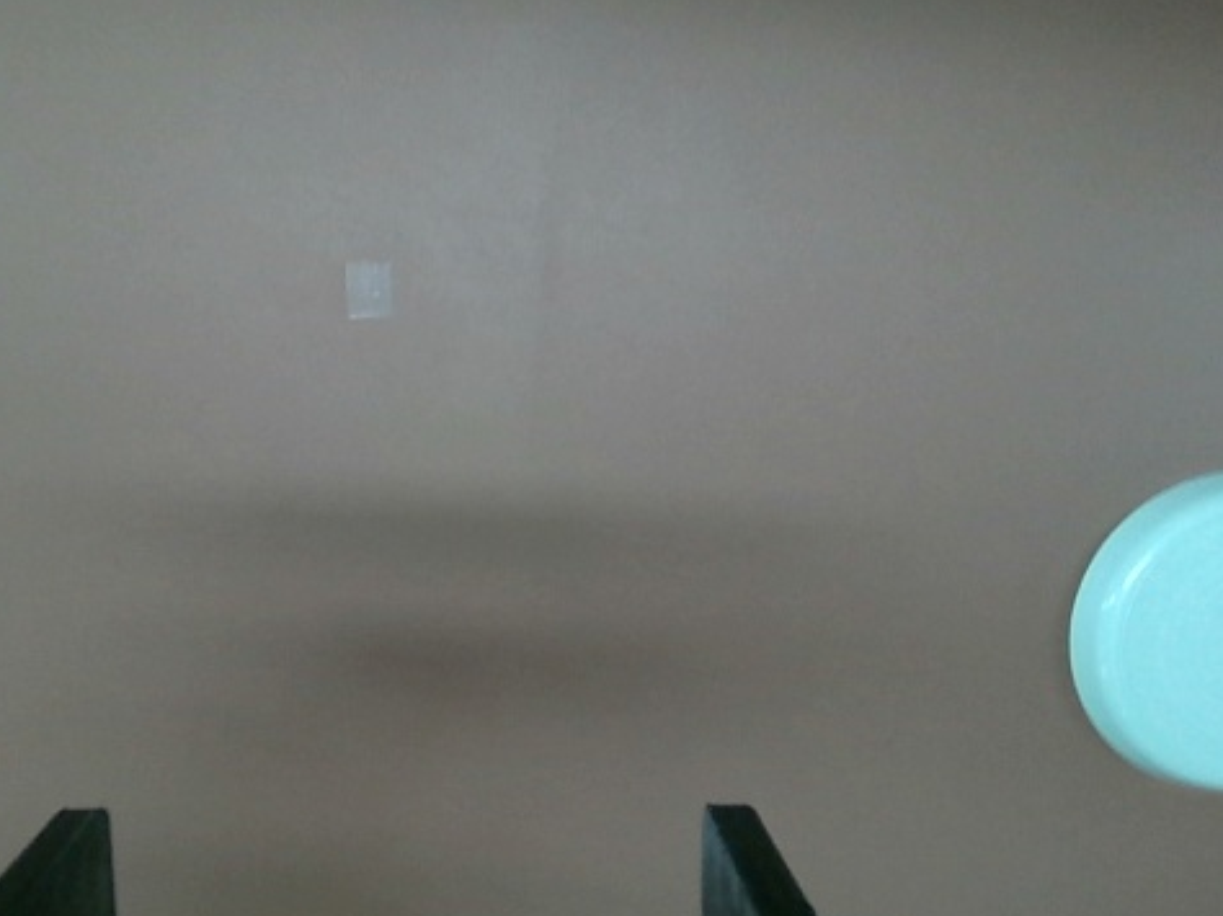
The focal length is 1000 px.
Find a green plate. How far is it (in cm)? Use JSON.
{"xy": [1190, 633], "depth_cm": 53.2}
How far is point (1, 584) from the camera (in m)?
0.560
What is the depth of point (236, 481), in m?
0.551
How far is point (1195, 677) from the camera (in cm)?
53.5
